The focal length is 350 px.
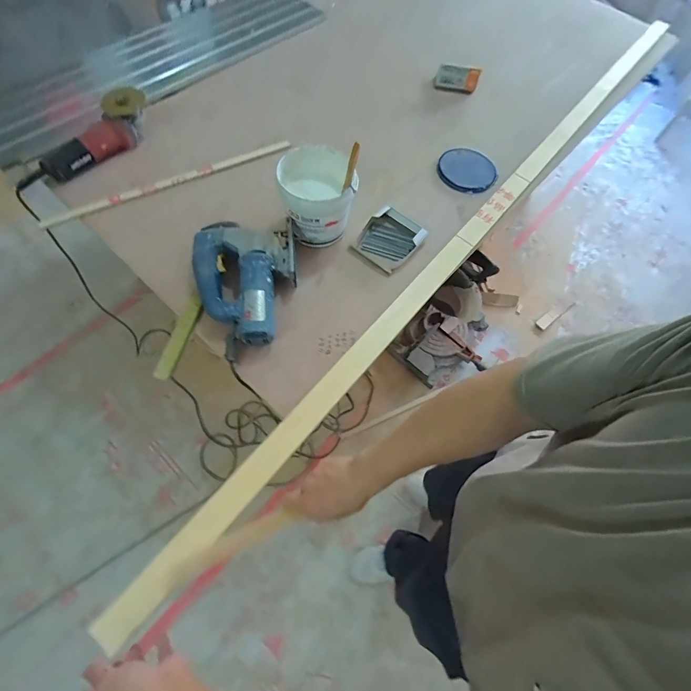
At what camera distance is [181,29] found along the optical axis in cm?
170.9

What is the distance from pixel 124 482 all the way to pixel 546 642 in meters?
1.412

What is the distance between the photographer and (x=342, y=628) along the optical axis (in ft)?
3.646

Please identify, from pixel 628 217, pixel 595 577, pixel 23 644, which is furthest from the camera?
pixel 628 217

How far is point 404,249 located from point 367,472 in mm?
522

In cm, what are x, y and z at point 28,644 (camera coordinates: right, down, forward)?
(-94.8, 89.3, 104.0)

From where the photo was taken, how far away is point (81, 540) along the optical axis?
115.8 cm

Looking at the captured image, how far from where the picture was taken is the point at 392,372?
146.1 cm

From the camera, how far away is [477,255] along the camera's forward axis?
46.73 inches

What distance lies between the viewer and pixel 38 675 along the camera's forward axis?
3.365ft

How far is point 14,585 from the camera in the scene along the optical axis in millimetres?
1093

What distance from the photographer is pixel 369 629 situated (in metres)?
1.108

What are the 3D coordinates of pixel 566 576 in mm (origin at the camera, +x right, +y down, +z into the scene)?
(149, 156, 235)

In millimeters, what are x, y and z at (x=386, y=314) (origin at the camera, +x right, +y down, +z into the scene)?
(86, -66, 737)

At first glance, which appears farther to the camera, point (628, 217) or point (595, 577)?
point (628, 217)

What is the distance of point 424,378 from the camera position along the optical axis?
145.7cm

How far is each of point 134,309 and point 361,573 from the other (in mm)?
1227

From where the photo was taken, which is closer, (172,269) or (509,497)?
(509,497)

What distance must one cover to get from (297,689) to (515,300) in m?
1.678

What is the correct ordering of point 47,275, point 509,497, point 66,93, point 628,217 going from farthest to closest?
point 628,217 > point 66,93 > point 47,275 > point 509,497

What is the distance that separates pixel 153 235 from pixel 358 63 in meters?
0.804

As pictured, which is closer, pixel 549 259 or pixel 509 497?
pixel 509 497

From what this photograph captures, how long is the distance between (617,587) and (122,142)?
111.8 centimetres
